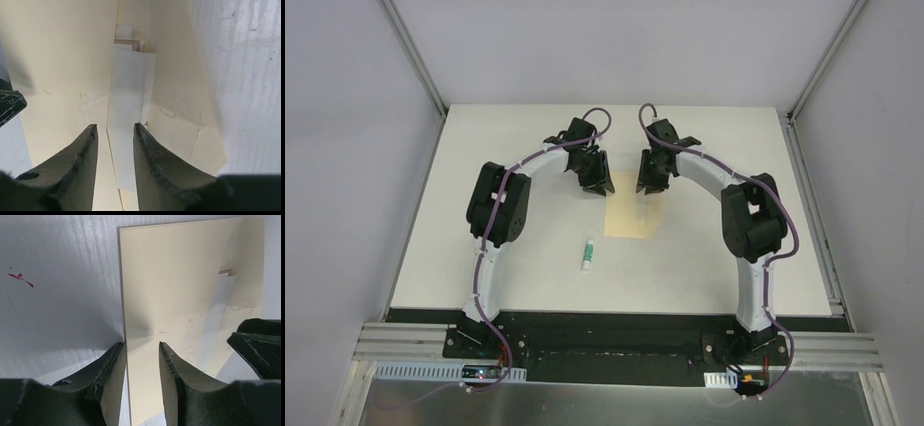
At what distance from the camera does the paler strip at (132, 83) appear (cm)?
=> The depth is 16.7 centimeters.
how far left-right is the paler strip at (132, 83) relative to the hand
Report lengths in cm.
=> Roughly 1.2 centimeters to the right for the paler strip at (132, 83).
